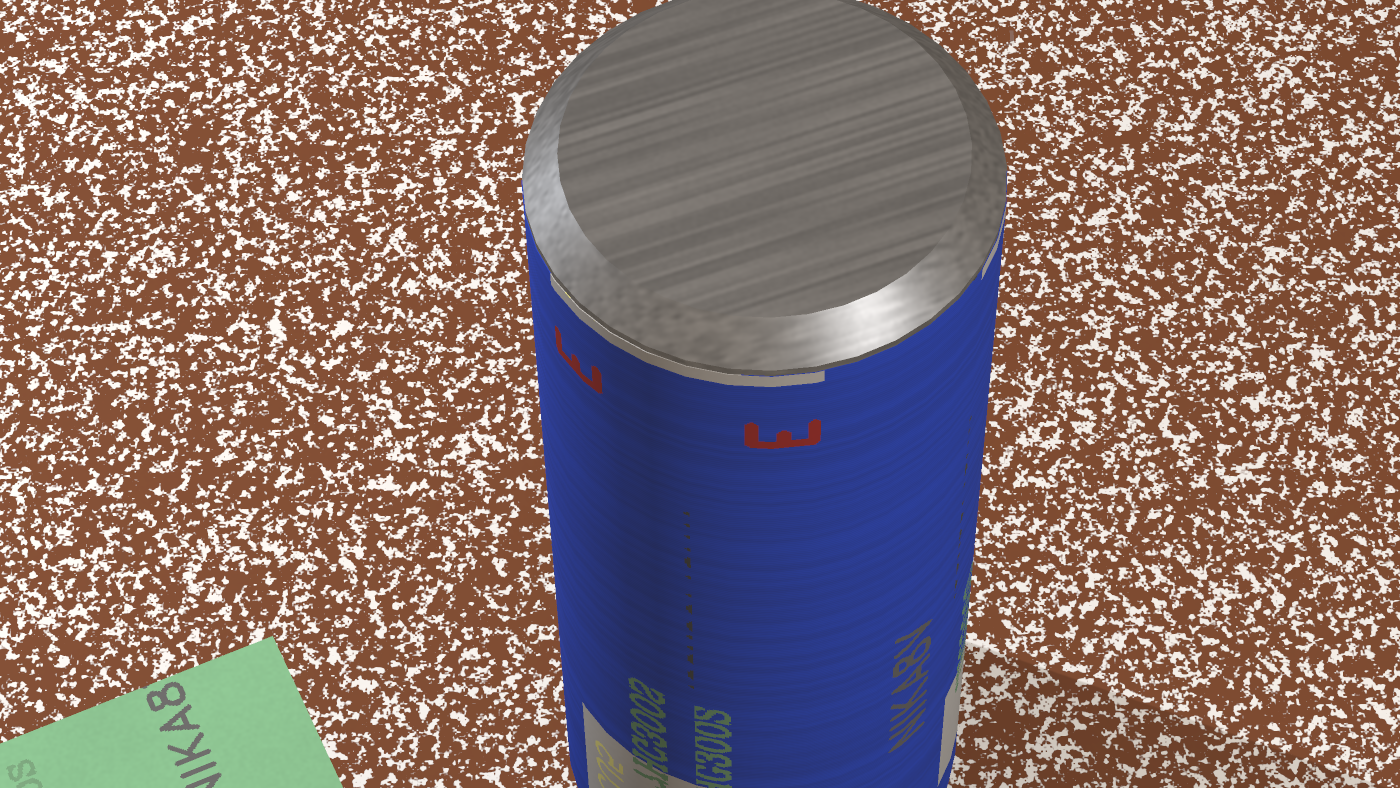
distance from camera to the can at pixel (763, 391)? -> ~0.397 metres
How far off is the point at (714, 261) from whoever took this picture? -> ~0.397 metres
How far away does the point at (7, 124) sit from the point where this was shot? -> ~0.580 metres
